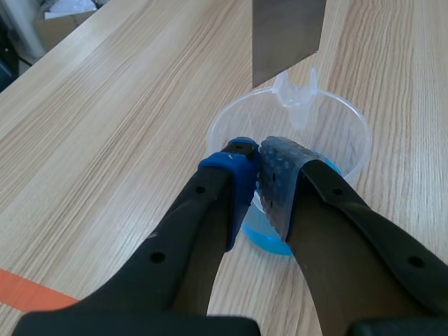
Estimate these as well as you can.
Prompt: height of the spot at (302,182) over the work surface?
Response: 15.3 centimeters

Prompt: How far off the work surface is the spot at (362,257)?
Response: 16.1 centimeters

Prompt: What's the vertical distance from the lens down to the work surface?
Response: 23.0 centimeters

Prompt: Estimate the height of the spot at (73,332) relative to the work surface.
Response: 18.7 centimeters

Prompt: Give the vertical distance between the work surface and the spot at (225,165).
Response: 15.6 centimeters

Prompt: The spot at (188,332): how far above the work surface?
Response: 18.4 centimeters

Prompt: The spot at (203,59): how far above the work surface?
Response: 0.0 centimeters

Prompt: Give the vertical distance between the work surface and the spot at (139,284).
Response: 17.4 centimeters

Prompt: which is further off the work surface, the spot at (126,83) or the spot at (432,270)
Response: The spot at (432,270)

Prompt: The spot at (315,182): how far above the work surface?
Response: 15.8 centimeters

